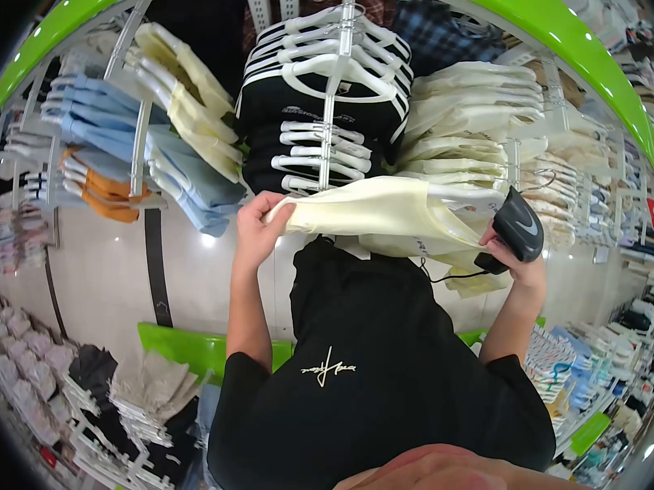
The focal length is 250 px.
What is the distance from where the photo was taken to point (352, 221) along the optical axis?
410 millimetres

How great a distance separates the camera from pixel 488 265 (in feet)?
1.21

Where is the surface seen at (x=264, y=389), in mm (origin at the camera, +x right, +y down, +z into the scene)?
(-125, 280, 420)

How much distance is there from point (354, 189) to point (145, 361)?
1.12 m

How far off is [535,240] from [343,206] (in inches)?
11.25

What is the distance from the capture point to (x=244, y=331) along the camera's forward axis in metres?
0.42

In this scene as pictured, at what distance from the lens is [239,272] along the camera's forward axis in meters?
0.40

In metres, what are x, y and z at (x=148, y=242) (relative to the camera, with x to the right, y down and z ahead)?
(-1.274, -0.020, 1.460)

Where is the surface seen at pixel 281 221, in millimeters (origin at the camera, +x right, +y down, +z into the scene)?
(-77, -38, 414)

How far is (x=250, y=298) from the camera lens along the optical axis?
424 mm

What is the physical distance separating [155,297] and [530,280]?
2037 millimetres

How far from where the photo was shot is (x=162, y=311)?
1.52 meters

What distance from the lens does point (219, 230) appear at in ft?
2.20

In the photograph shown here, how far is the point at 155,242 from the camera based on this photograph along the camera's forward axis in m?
1.46

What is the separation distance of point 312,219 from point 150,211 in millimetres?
1580

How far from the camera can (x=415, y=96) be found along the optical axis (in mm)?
557
